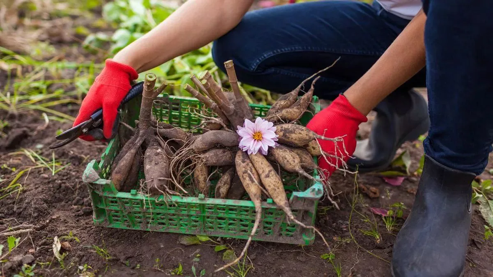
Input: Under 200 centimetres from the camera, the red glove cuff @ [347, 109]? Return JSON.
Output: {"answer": true}
